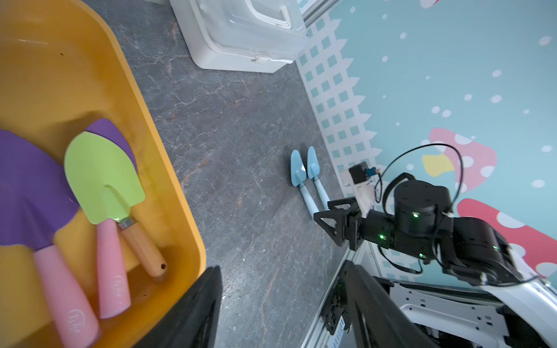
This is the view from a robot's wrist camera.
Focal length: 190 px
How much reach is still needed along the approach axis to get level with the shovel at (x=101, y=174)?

About 14.7 cm, forward only.

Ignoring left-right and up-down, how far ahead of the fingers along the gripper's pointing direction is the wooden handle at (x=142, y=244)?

11.6 cm in the pointing direction.

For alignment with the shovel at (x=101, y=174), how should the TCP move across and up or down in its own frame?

The alignment correction needed for the shovel at (x=101, y=174) in the tool frame is 22.0 cm left and 2.5 cm down.

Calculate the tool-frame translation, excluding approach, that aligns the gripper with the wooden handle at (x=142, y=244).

The gripper should go 17.5 cm left and 10.2 cm down.

